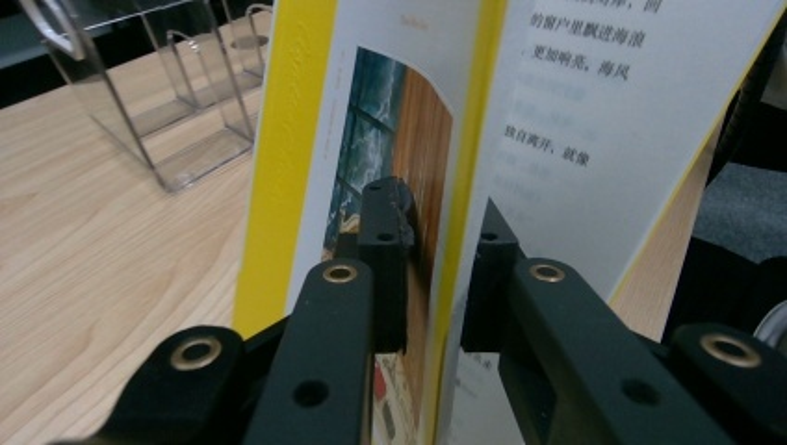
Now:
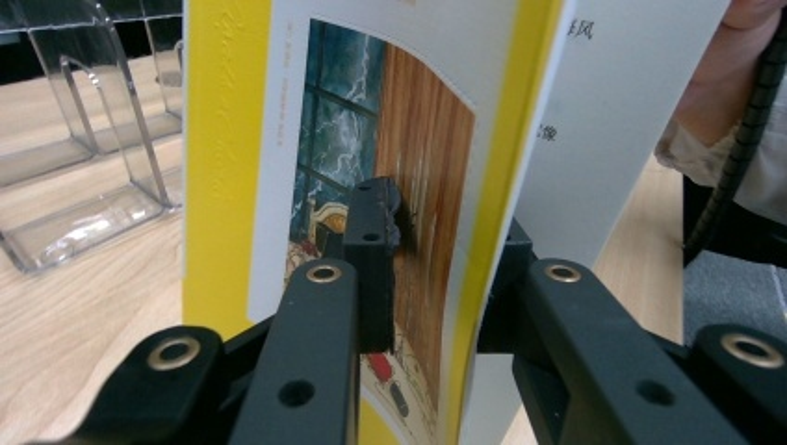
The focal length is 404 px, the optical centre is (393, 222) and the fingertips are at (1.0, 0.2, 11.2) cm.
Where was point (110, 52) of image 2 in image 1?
[206, 22]
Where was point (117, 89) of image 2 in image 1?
[214, 53]
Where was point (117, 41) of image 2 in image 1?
[211, 12]
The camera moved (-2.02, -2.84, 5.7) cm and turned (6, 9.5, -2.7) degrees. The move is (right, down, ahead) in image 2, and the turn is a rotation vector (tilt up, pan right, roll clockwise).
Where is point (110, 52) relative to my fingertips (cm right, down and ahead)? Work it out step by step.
Same point in image 1: (206, 22)
Lens distortion: small, but there's too little parallax to triangulate reliably
Depth ~ 21.8 cm
Right of the camera ~ -15.5 cm
Down from the camera ~ -9.3 cm
From the fingertips = (right, down, depth) - fingertips = (-15.5, -9.3, 21.8) - (1.0, 0.2, 11.2) = (-16.5, -9.5, 10.6) cm
Is that point where the fingertips would close? no
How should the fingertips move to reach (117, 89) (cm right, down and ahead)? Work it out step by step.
Same point in image 1: (214, 53)
Lens distortion: small
Without the rotation = (214, 53) rotated by (-6, -9.5, 2.7) degrees = (144, 78)
Disparity in x = 144 - 117 = 27 px
Pixels from centre = 144 - 393 = -249 px
Depth = (focal length * move right - pixels from centre * move ahead) / disparity = (404 * (-2.02) - (-249) * 5.7) / 27 = (-816.08 - (-1419.3)) / 27 = 603.22 / 27 = 22.3 cm
Right of the camera ~ -15.4 cm
Down from the camera ~ -7.5 cm
From the fingertips = (right, down, depth) - fingertips = (-15.4, -7.5, 22.3) - (1.0, 0.2, 11.2) = (-16.4, -7.7, 11.1) cm
Is that point where the fingertips would close? no
